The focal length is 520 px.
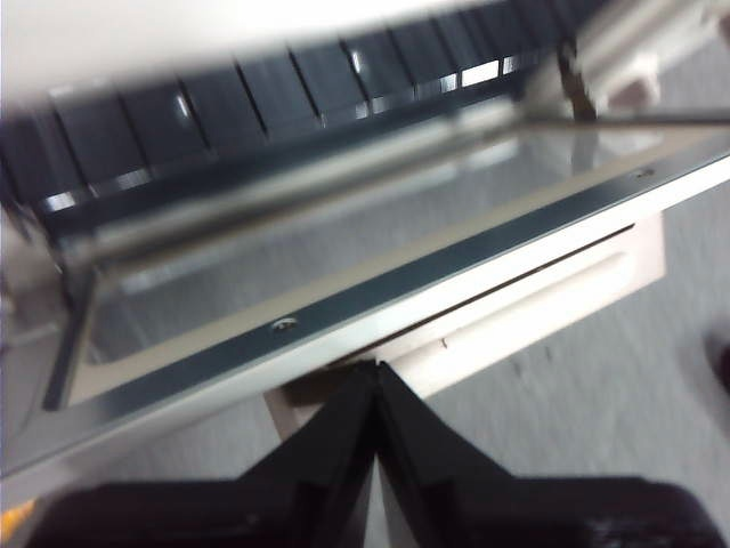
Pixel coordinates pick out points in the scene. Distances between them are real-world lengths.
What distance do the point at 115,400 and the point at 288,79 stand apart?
0.222 meters

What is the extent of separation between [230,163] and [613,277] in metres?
0.203

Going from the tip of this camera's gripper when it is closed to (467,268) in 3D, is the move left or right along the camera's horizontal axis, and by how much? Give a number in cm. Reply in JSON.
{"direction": "right", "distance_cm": 2.3}

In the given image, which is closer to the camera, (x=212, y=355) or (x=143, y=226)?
(x=212, y=355)

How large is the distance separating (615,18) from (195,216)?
0.228m

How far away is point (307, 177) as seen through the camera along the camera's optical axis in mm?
296

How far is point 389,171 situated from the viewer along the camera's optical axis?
0.304m

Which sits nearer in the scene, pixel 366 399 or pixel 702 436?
pixel 366 399

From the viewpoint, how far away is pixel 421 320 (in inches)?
5.71

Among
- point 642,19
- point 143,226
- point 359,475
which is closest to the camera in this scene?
point 359,475

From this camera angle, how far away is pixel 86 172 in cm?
26.7

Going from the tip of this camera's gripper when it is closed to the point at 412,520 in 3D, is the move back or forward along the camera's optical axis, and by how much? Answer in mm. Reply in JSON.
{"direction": "back", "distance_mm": 43}

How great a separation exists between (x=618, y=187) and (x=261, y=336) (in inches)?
4.52

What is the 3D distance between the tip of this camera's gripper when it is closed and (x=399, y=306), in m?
0.023

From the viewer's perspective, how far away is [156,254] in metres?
0.270

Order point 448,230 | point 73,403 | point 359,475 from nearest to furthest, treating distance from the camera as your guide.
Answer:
point 359,475 < point 73,403 < point 448,230

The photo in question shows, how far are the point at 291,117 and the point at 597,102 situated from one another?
16.5 centimetres

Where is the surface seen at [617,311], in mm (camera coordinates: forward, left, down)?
(346, -162, 24)

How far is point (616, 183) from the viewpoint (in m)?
0.162

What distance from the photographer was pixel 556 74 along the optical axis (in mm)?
287

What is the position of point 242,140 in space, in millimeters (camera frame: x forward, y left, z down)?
(287, 72, -74)

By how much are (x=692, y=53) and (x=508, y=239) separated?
1.187ft

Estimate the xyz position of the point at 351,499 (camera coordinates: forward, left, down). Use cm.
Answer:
(9.2, 0.4, 4.0)

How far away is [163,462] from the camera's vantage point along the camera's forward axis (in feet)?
0.887

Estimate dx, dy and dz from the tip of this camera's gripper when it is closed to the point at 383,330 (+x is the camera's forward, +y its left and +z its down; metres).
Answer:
(0.006, -0.002, -0.016)

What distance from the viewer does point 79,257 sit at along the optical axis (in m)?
0.265

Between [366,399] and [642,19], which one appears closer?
[366,399]
